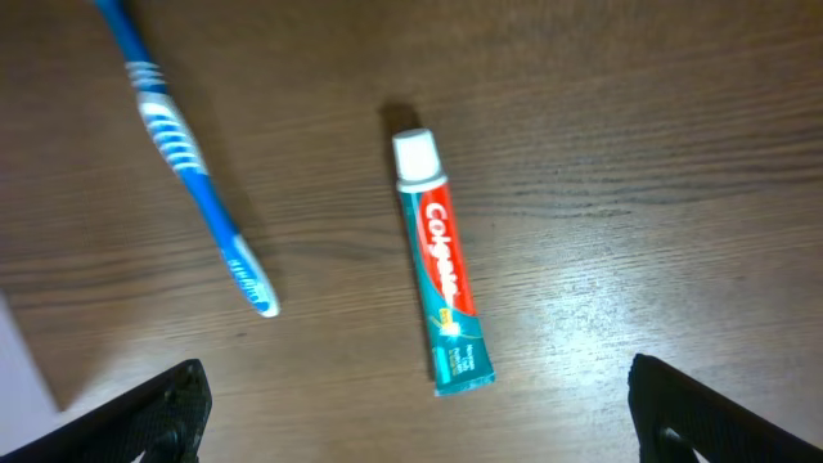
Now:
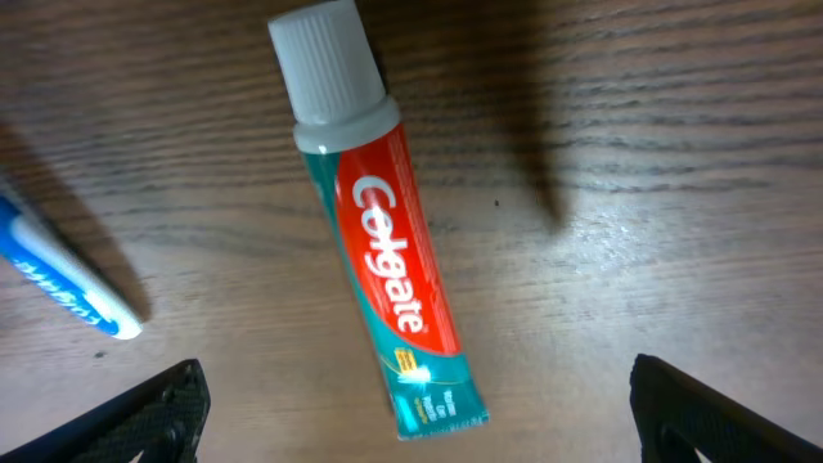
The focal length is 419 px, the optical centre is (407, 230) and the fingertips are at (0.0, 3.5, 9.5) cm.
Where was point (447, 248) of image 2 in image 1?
[467, 252]
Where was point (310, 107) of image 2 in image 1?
[409, 172]
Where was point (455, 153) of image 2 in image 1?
[472, 198]
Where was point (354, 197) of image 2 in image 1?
[426, 213]
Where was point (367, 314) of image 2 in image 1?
[424, 285]
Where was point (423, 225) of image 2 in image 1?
[456, 235]
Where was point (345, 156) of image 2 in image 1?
[424, 193]
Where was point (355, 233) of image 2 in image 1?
[424, 233]
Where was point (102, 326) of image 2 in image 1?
[258, 305]
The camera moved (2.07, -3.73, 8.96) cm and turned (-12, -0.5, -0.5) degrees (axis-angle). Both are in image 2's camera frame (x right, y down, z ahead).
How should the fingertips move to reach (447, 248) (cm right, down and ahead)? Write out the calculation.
In image 1: (467, 252)
Lens distortion: small
Corrected for the turn = (467, 252) rotated by (12, 0.5, 0.5) degrees = (472, 164)
Disparity in y = 164 - 248 = -84 px
Pixels from centre = 164 - 230 = -66 px
Depth = (focal length * move down - pixels from centre * move ahead) / disparity = (419 * (-3.73) - (-66) * 8.96) / (-84) = (-1562.87 - (-591.36)) / (-84) = -971.51 / (-84) = 11.6 cm
Right of the camera = (x - centre x) * depth / focal length = (447 - 407) * 11.6 / 419 = 1.1 cm
Down from the camera = (y - centre y) * depth / focal length = (248 - 230) * 11.6 / 419 = 0.5 cm
From the fingertips = (right, down, depth) - fingertips = (1.1, 0.5, 11.6) - (0.0, 3.5, 9.5) = (1.1, -3.0, 2.1) cm
If I closed now, would that point be between the fingertips? no
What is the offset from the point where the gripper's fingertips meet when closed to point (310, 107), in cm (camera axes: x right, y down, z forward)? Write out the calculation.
In image 1: (409, 172)
Lens distortion: small
Corrected for the turn = (409, 172) rotated by (12, 0.5, 0.5) degrees = (414, 79)
Disparity in x = 414 - 310 = 104 px
Pixels from centre = 414 - 407 = 7 px
Depth = (focal length * move right - pixels from centre * move ahead) / disparity = (419 * 2.07 - 7 * 8.96) / 104 = (867.33 - 62.72) / 104 = 804.61 / 104 = 7.7 cm
Right of the camera = (x - centre x) * depth / focal length = (310 - 407) * 7.7 / 419 = -1.8 cm
Down from the camera = (y - centre y) * depth / focal length = (107 - 230) * 7.7 / 419 = -2.3 cm
From the fingertips = (right, down, depth) - fingertips = (-1.8, -2.3, 7.7) - (0.0, 3.5, 9.5) = (-1.8, -5.8, -1.8) cm
If I closed now, would that point be between the fingertips? no
